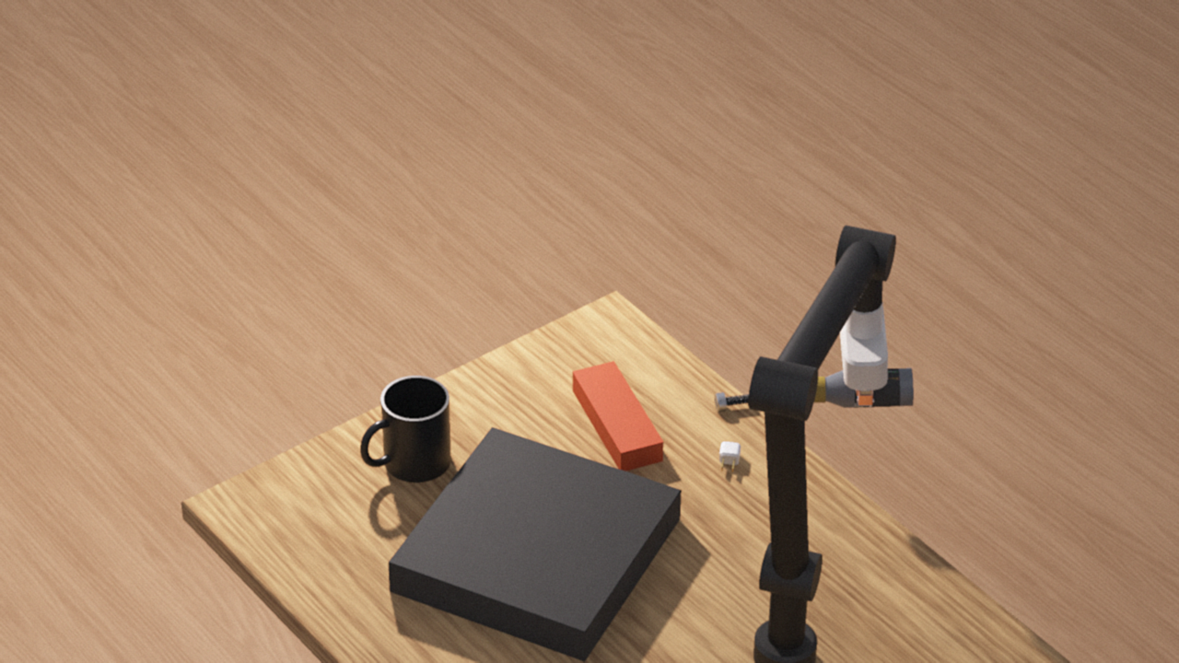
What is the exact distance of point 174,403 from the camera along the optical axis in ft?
15.060

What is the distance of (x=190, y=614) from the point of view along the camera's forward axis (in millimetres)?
4243

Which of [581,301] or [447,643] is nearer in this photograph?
[447,643]

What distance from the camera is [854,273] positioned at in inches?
123.20

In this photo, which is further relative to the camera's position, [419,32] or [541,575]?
[419,32]

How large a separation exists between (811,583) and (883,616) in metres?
0.198

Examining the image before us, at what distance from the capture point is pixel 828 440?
14.890ft

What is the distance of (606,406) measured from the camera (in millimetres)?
3494

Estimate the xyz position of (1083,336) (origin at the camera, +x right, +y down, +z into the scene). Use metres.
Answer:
(0.789, 0.008, 4.733)

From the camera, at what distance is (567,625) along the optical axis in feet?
10.488

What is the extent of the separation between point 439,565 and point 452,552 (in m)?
0.024

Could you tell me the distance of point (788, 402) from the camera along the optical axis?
9.268 feet

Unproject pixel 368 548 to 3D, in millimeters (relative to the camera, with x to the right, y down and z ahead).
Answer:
(-249, 245, 3352)

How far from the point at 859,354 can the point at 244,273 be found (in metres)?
1.772

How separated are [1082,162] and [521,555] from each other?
2101 mm

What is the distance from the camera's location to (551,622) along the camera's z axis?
3.205 m

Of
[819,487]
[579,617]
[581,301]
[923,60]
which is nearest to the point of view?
[579,617]
